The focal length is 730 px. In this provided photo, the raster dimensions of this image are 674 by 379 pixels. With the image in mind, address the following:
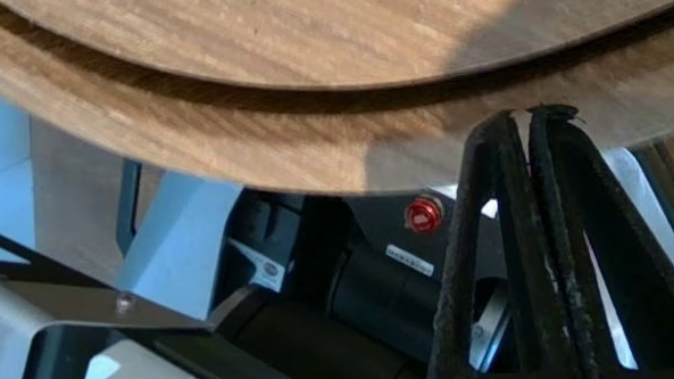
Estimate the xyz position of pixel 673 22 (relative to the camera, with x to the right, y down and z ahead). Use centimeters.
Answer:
(6.4, -3.1, 13.0)

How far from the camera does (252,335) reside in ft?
1.575

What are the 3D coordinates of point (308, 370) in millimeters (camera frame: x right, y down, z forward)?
(-15, 110, 468)

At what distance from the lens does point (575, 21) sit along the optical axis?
135 millimetres

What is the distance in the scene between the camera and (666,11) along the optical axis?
130mm

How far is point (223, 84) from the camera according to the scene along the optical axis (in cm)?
19.4

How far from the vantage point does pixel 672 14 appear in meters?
0.130

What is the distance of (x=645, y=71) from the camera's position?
0.132 metres

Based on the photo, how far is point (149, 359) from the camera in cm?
41.2

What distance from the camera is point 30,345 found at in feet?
1.339

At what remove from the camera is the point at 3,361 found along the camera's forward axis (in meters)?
0.418

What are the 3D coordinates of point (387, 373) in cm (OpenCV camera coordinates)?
(3.4, 11.9, 48.9)
